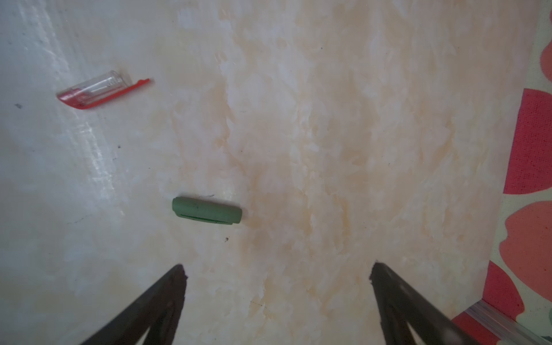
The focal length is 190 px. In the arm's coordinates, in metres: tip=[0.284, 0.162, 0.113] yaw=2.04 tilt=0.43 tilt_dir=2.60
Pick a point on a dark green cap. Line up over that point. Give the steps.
Dark green cap: pixel (205, 210)
Spot straight below the gripper: (239, 195)
Gap right in the picture ≈ -0.030 m
Gap up in the picture ≈ -0.005 m
Picture right, in the arm's axes = (cos(yaw), sin(yaw)) = (cos(2.04), sin(2.04)) = (-0.452, 0.892)
Picture up, in the arm's axes = (-sin(yaw), cos(yaw)) = (-0.892, -0.452)
Move = gap right × picture right + gap up × picture up = -0.030 × (-0.452, 0.892) + (-0.005) × (-0.892, -0.452) = (0.018, -0.024) m
Goal = tip + move = (0.284, 0.162) + (0.018, -0.024) = (0.302, 0.138) m
Distance to move = √(0.018² + (-0.024)²) = 0.030 m
Lined up to begin with (within 0.02 m)? 0.030 ≥ 0.02, so no
